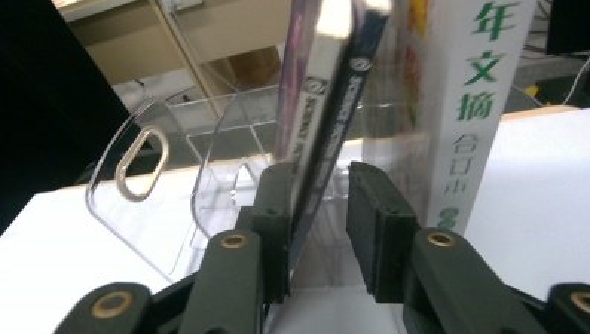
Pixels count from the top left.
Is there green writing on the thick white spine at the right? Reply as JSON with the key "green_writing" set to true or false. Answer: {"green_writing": true}
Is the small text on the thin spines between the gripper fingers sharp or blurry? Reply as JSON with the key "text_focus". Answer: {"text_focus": "blurry"}
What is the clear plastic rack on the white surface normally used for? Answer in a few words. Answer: Holding books or magazines upright
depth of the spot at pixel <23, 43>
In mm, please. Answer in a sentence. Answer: The spot at pixel <23, 43> is at a depth of 1110 mm.
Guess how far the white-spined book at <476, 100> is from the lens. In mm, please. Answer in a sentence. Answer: Seen from the camera, the white-spined book at <476, 100> lies at a depth of 86 mm.
